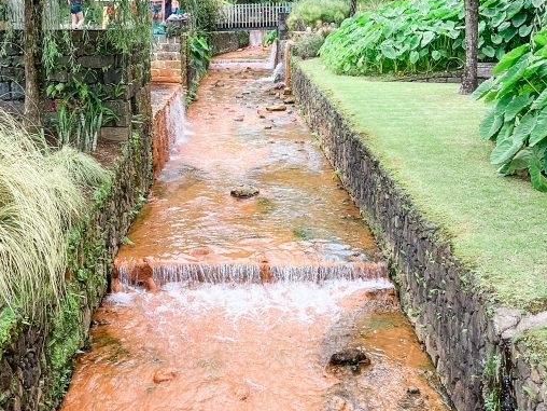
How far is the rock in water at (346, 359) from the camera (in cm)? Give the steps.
Opposite edges: (330, 355), (370, 361)
Real size ~ 24.7 cm
Apparent size = sqrt((370 - 330)**2 + (361 - 355)**2) = 40 px
Focal length ~ 700 px
Distance = focal length * real size / apparent size = 700 * 24.7 / 40 = 432.2 cm
